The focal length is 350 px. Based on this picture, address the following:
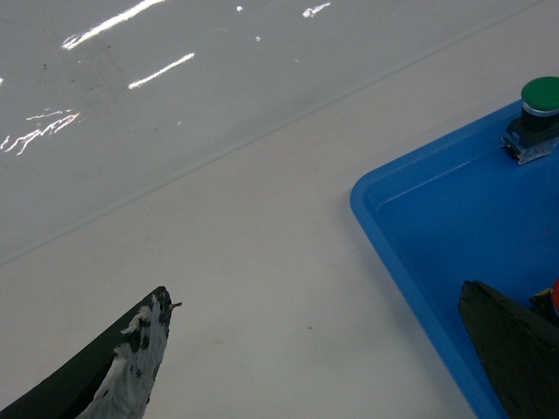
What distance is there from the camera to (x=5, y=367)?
40.3 cm

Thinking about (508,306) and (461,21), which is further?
(461,21)

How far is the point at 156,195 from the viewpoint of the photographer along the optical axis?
1.594 feet

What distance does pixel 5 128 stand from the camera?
43.0cm

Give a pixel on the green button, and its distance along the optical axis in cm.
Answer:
[541,95], 28.7 cm

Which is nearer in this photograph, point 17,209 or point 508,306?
point 508,306

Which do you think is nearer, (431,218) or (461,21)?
(431,218)

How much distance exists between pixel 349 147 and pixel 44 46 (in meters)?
0.37

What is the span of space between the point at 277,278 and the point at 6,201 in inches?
15.56

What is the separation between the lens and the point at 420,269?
1.035ft

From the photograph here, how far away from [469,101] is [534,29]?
14.8 centimetres

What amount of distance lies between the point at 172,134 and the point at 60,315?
26.4 centimetres

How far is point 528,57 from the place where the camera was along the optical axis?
1.378 feet

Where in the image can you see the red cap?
[556, 296]

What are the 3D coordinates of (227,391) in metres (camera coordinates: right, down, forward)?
(-0.054, 0.156, 0.314)

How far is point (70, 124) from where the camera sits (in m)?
0.44

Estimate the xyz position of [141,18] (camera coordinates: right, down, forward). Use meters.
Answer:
(-0.168, -0.229, 0.401)

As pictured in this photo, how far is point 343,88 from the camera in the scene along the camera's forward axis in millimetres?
492

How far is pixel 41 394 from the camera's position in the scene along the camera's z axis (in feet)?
0.21
